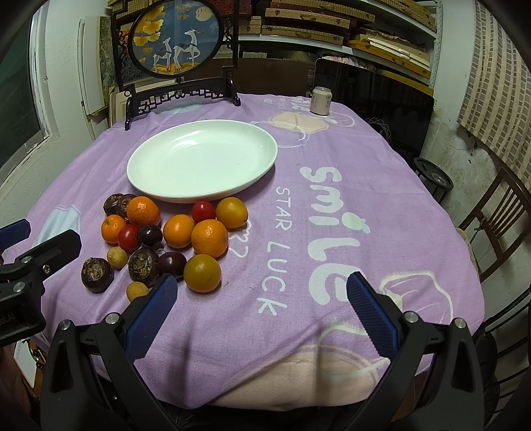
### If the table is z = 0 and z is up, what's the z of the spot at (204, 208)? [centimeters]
3 centimetres.

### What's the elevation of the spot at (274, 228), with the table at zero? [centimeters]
0 centimetres.

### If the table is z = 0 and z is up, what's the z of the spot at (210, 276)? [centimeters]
2 centimetres.

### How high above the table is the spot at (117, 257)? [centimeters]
2 centimetres.

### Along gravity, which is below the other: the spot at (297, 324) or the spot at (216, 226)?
The spot at (297, 324).

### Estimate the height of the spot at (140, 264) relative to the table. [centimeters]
2 centimetres.

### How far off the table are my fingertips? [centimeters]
6 centimetres.

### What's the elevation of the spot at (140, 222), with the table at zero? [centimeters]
3 centimetres.

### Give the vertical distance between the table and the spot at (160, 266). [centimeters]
2 centimetres.

